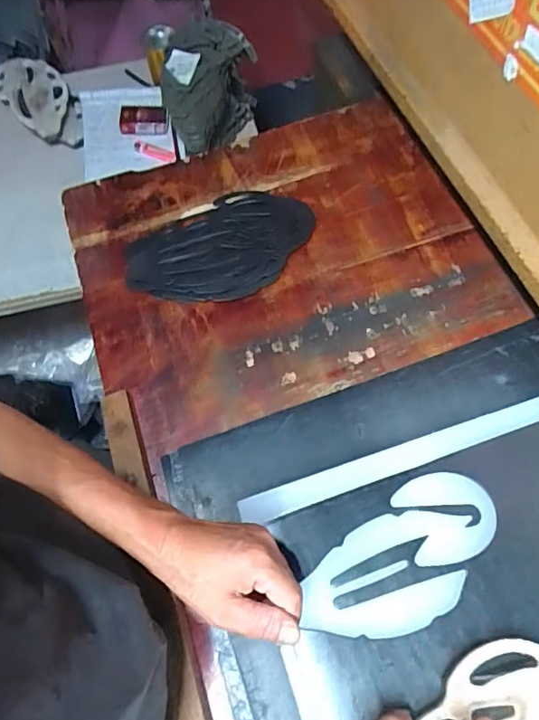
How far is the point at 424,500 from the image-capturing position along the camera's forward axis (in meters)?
0.515

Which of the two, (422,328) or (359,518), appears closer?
(359,518)

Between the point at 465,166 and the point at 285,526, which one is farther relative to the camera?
the point at 465,166

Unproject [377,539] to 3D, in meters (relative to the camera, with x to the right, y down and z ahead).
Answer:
(0.107, 0.178, 0.501)

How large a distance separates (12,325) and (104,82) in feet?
1.904

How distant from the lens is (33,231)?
0.935m

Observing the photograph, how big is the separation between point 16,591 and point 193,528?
0.144m

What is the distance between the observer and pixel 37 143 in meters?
1.017

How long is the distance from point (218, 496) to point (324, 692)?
21.1 cm

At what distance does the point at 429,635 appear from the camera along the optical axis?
1.515 feet

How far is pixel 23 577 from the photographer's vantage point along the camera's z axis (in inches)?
12.52

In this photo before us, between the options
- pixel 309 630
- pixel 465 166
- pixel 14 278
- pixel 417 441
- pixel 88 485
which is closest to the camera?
pixel 88 485

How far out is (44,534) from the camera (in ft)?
1.207

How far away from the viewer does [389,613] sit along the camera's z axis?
0.472 metres

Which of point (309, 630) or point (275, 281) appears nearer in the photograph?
point (309, 630)

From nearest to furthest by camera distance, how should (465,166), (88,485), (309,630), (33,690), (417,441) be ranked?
(33,690)
(88,485)
(309,630)
(417,441)
(465,166)

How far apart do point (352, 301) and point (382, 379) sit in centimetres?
11.4

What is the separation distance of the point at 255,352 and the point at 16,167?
0.714 metres

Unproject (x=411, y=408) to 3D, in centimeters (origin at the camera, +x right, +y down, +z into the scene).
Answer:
(16.3, 5.5, 58.2)

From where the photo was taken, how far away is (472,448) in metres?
0.534

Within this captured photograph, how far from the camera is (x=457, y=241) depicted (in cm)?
68.6

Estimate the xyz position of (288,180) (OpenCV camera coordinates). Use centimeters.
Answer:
(2.9, -26.6, 75.8)

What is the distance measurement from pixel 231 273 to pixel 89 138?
0.568 metres
